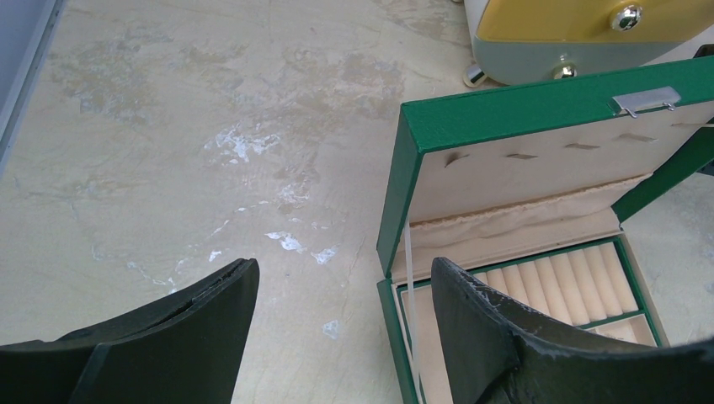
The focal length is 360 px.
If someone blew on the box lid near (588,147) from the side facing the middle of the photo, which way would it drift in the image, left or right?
right
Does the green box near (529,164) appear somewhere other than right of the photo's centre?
no
